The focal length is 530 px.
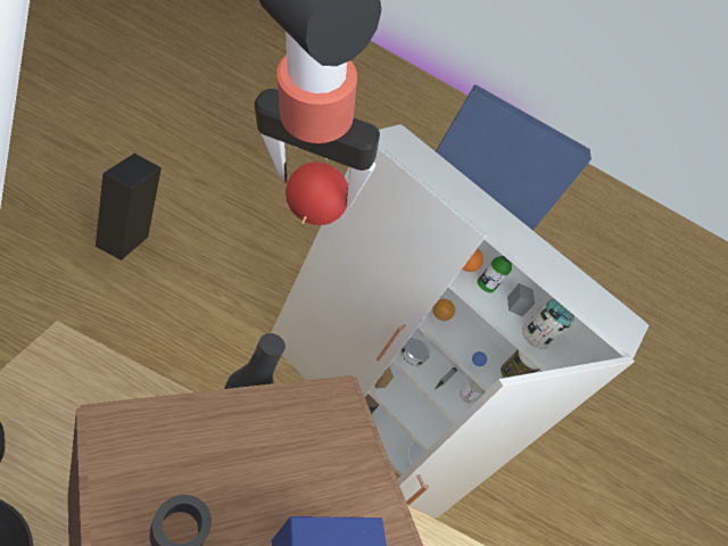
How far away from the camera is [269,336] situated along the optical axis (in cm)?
59.0

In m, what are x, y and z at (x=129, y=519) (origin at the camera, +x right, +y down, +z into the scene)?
(-0.197, 0.206, 0.441)

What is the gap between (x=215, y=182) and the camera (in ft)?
7.706

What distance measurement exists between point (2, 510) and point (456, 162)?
1.496 metres

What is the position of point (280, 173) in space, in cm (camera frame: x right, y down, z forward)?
(-9.9, -11.7, 62.1)

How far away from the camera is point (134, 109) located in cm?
247.8

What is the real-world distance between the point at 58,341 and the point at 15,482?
0.198 meters

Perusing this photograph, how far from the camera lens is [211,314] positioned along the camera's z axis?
1.841m

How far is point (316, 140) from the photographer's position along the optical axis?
49.5 cm

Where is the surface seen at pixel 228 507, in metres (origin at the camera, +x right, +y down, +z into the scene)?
(-0.124, 0.214, 0.479)

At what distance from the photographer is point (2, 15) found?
289 mm

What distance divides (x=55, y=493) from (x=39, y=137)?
1936 mm

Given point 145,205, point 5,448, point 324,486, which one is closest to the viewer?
point 324,486

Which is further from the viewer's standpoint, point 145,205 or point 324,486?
point 145,205

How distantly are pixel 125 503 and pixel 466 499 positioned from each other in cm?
150.8

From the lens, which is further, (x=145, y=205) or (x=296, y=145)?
(x=145, y=205)

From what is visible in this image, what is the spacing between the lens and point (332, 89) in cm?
45.6

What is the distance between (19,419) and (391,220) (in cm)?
92.2

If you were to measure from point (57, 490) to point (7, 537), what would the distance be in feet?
0.216

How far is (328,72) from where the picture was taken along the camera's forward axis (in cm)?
43.5

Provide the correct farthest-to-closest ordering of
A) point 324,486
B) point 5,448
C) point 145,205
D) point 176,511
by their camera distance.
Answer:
point 145,205 > point 5,448 > point 324,486 > point 176,511

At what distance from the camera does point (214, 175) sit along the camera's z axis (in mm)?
2379

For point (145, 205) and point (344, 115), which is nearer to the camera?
point (344, 115)
